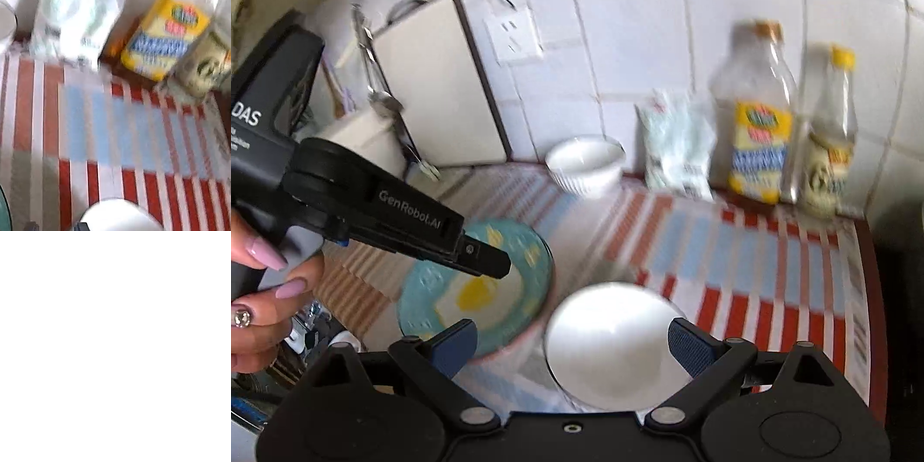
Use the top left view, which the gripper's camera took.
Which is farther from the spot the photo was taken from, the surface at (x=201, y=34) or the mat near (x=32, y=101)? surface at (x=201, y=34)
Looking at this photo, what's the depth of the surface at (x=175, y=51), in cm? 45.2
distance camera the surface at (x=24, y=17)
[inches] 17.7
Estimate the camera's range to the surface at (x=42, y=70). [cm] 43.7
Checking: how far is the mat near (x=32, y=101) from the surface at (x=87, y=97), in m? 0.080
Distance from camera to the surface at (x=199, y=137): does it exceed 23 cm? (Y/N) Y
